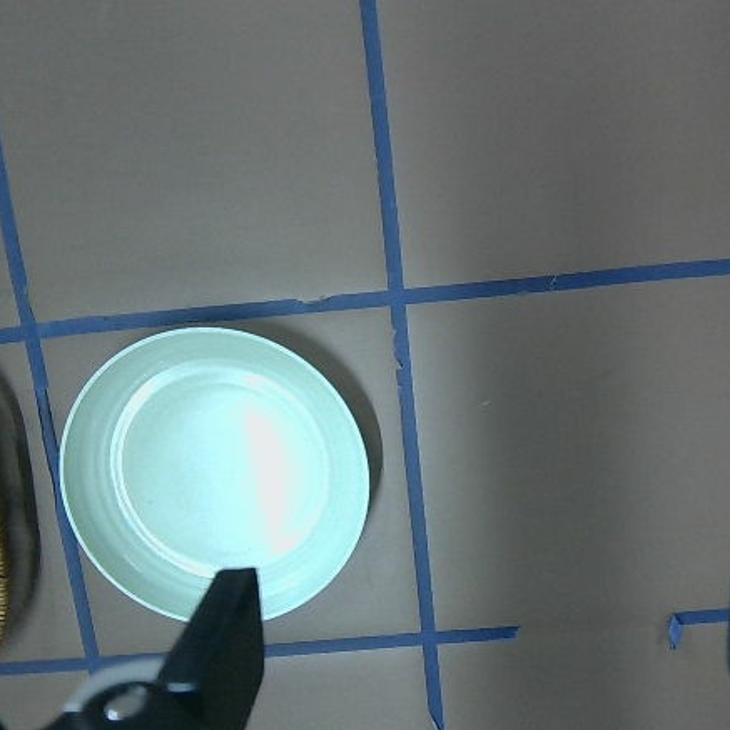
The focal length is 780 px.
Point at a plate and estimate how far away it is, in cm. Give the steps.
Pixel: (214, 451)
Edges: (60, 473), (368, 473)
Size in the image = 368 - 60 = 308 px
True size ~ 19.6 cm
Depth = focal length * true size / size in the image = 780 * 19.6 / 308 = 49.6 cm
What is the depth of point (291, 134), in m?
0.476
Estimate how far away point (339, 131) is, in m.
0.475
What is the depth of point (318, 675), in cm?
54.8
